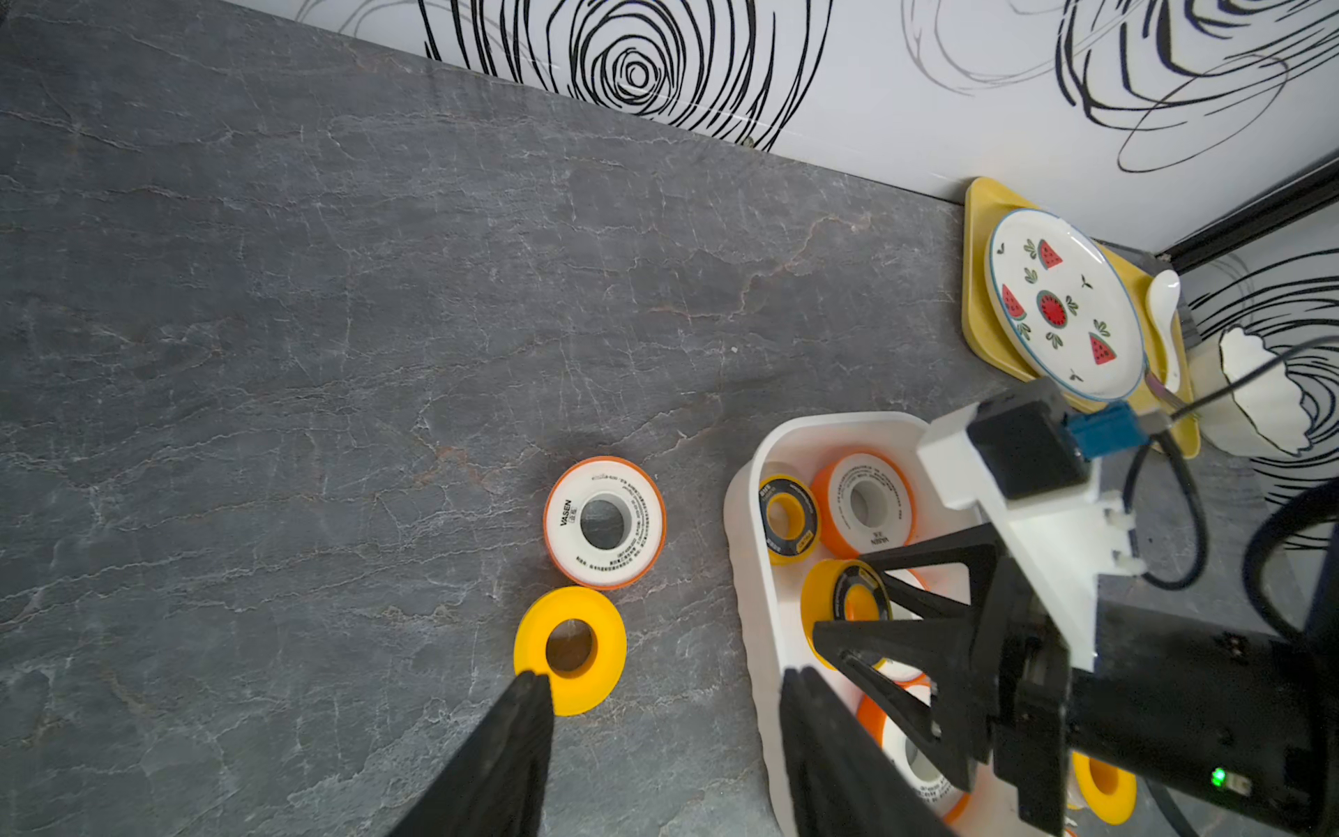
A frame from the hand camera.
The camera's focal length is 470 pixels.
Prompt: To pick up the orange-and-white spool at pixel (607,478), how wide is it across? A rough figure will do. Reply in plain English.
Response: Something like 70 mm.

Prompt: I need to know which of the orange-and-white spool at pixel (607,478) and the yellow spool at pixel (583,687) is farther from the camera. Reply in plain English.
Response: The orange-and-white spool is more distant.

